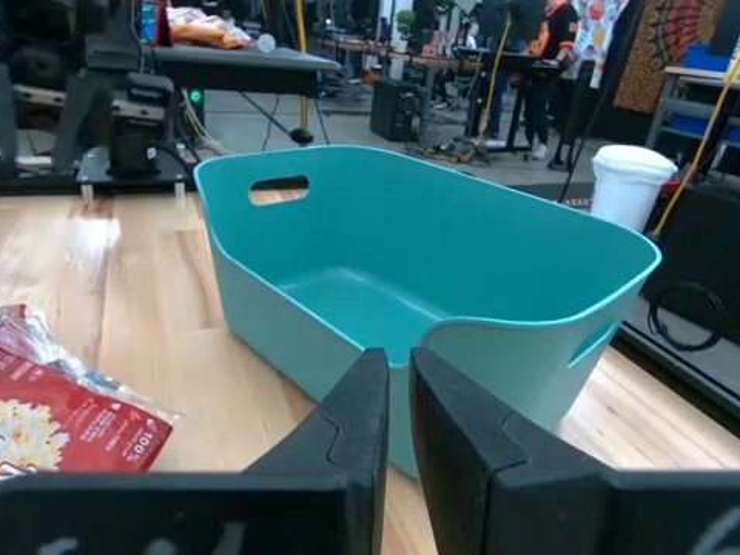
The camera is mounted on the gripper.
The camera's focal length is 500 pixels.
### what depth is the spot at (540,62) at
139.6 inches

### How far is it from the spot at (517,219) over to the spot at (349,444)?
12.6 inches

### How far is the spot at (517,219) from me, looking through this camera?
14.1 inches

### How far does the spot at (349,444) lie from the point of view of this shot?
2.5 inches

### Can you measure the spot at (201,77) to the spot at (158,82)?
23.0 inches

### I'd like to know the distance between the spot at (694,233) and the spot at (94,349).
87.9 inches

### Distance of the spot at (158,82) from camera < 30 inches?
yep

